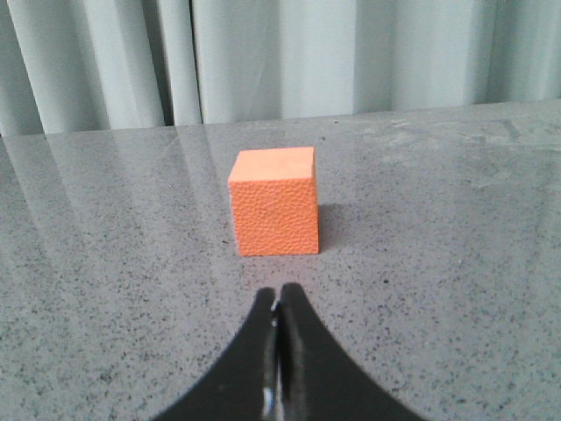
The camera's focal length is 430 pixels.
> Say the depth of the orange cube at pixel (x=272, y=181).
28.5 centimeters
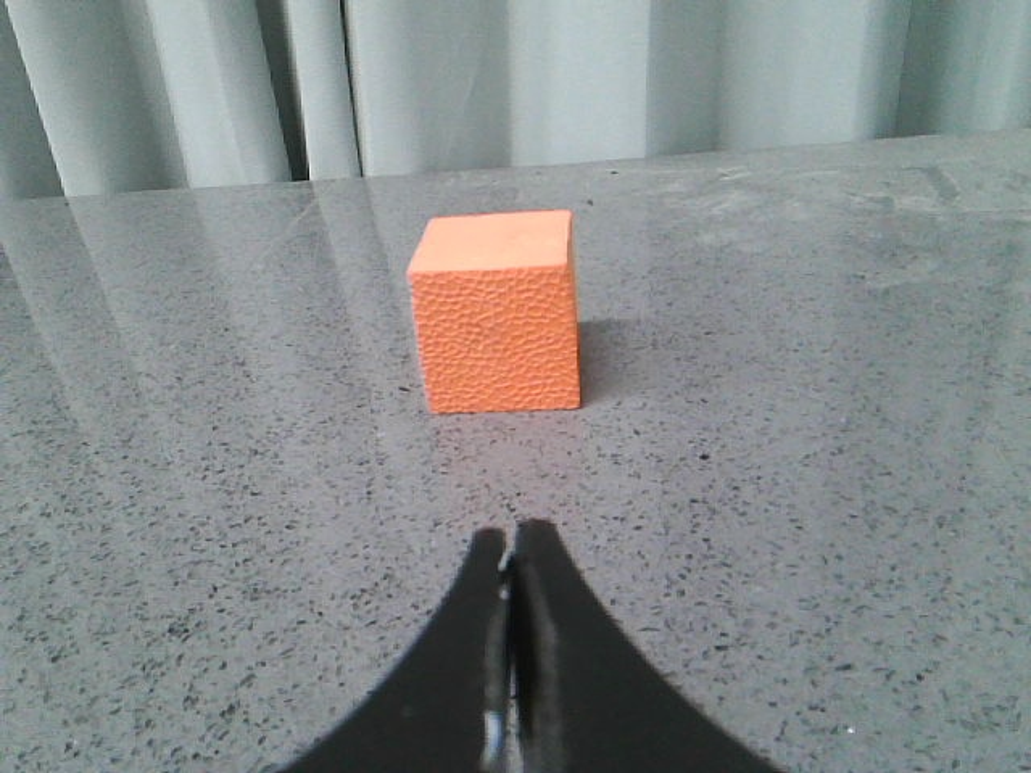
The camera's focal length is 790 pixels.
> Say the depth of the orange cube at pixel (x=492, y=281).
27.8 centimeters
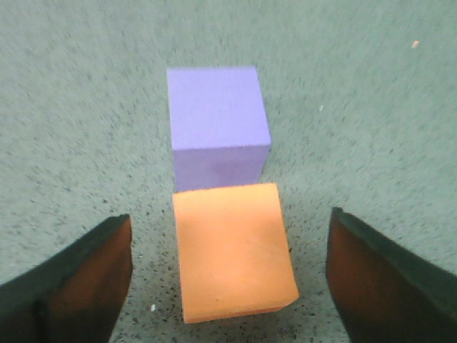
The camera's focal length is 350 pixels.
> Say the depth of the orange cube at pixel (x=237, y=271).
17.5 centimeters
